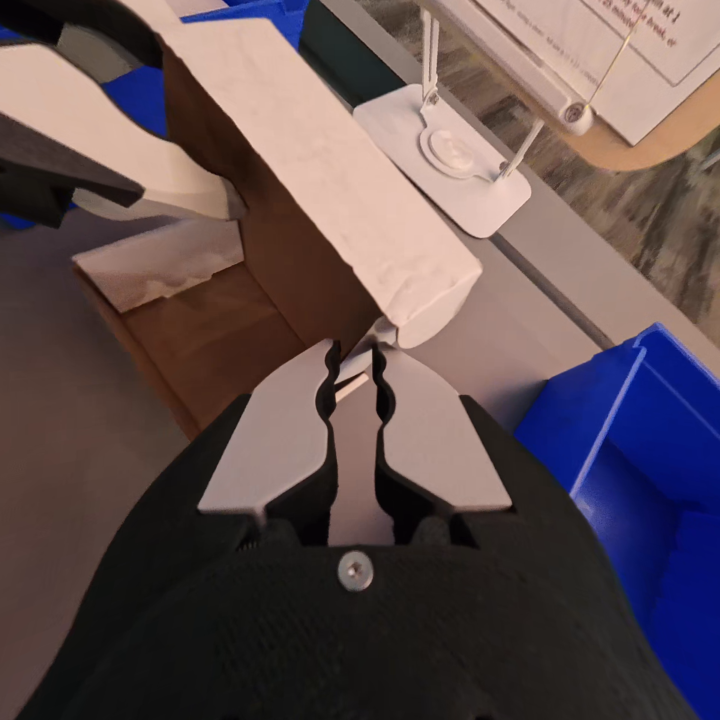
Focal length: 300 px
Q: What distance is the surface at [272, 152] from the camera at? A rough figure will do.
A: 0.11 m
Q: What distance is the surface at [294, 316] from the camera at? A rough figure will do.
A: 0.22 m
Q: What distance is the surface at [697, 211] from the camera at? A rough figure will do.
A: 2.23 m
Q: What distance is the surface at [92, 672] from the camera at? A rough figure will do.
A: 0.04 m
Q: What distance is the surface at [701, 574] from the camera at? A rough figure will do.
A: 0.26 m
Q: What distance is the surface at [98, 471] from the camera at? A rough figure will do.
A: 0.19 m
